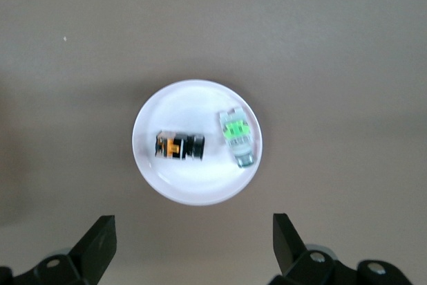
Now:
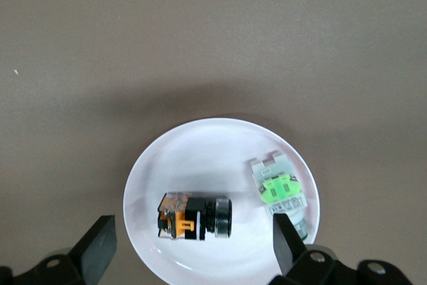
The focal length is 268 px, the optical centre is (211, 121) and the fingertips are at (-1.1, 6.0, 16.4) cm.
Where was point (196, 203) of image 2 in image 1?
[181, 135]
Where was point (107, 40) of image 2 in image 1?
[130, 23]
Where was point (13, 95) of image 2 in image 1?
[61, 54]
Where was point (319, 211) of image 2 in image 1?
[262, 149]
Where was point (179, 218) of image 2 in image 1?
[169, 143]
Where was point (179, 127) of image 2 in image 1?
[172, 85]
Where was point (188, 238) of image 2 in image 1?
[175, 157]
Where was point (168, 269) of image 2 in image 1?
[159, 182]
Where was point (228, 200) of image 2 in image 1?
[202, 137]
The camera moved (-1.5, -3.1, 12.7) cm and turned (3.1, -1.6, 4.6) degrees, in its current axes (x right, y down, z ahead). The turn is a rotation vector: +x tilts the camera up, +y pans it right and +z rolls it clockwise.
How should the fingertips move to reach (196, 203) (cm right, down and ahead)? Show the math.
Same point in image 1: (181, 135)
Lens distortion: small
With the camera's turn undone = (181, 135) rotated by (-3.1, 1.6, -4.6) degrees = (190, 152)
Shift in y = 152 − 203 = -51 px
Pixels from centre = 152 − 121 = 31 px
Depth = (focal length × move down − pixels from centre × move ahead) ÷ shift = (268 × (-3.1) − 31 × 12.7) ÷ (-51) = (-830.8 − 393.7) ÷ (-51) = -1224.5 ÷ (-51) = 24.0 cm
Right of the camera = (x − centre x) × depth ÷ focal length = (196 − 211) × 24.0 ÷ 268 = -1.3 cm
Down from the camera = (y − centre y) × depth ÷ focal length = (203 − 121) × 24.0 ÷ 268 = 7.3 cm
Offset = (right, down, depth) − fingertips = (-1.3, 7.3, 24.0) − (-1.1, 6.0, 16.4) = (-0.2, 1.3, 7.6) cm
Between the fingers? no
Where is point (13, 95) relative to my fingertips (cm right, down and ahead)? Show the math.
Same point in image 1: (61, 54)
Lens distortion: small
With the camera's turn undone = (61, 54) rotated by (-3.1, 1.6, -4.6) degrees = (68, 82)
Shift in x = 68 − 13 = 55 px
Pixels from centre = 68 − 211 = -143 px
Depth = (focal length × move right − pixels from centre × move ahead) ÷ shift = (268 × (-1.5) − (-143) × 12.7) ÷ 55 = (-402 − (-1816.1)) ÷ 55 = 1414.1 ÷ 55 = 25.7 cm
Right of the camera ≈ -19.2 cm
Down from the camera ≈ -2.6 cm
Offset = (right, down, depth) − fingertips = (-19.2, -2.6, 25.7) − (-1.1, 6.0, 16.4) = (-18.1, -8.6, 9.3) cm
Between the fingers? no
